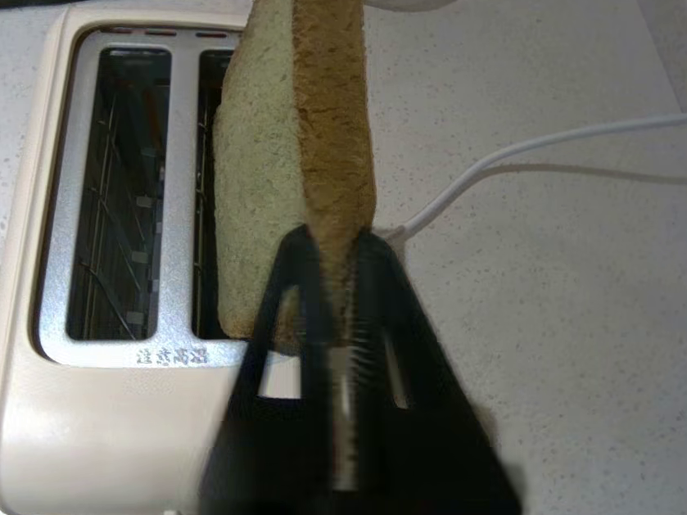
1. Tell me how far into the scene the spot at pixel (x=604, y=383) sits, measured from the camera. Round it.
Looks like 39cm.
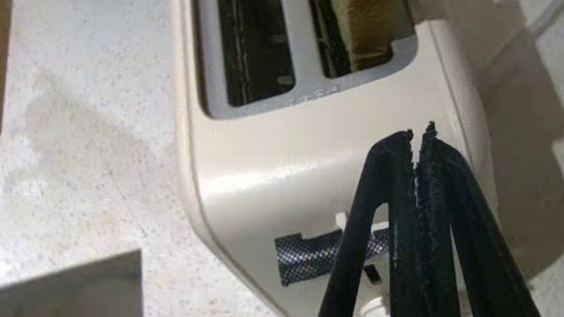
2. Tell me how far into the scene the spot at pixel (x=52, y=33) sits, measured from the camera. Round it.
Looks like 58cm.
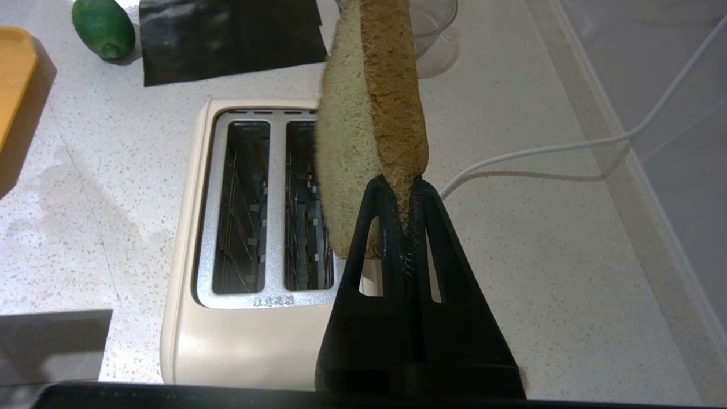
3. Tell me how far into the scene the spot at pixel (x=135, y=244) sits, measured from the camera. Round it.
Looks like 39cm.
